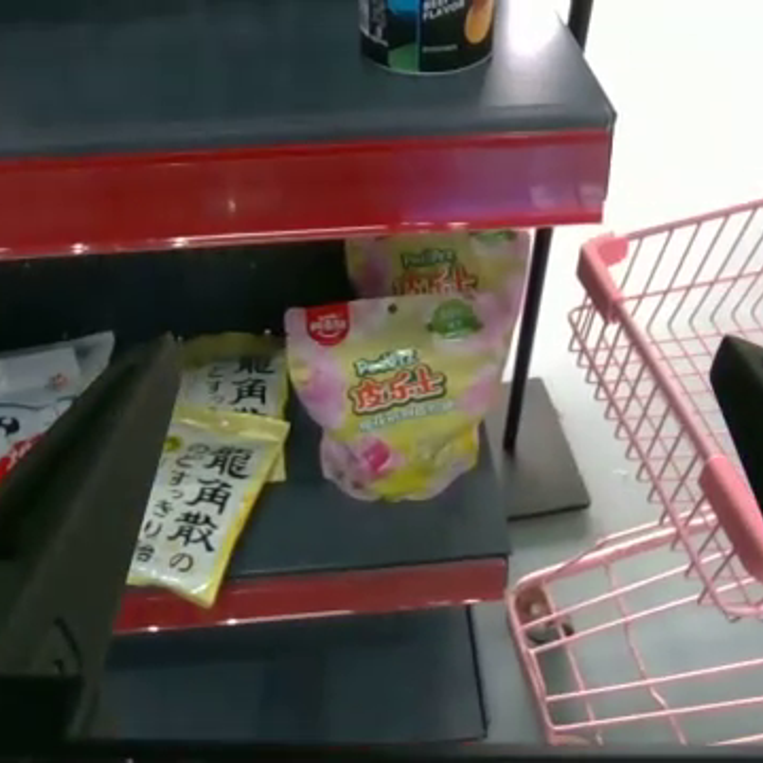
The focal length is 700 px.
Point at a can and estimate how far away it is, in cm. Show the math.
Pixel: (427, 34)
Opposite edges: (363, 37), (492, 37)
Span in pixels = 492 - 363 = 129 px
Physical span ≈ 5.8 cm
Distance from the camera = focal length · physical span / span in pixels = 700 · 5.8 / 129 = 31.5 cm
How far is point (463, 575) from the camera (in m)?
0.604
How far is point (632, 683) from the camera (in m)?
0.928
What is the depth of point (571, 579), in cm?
108.2
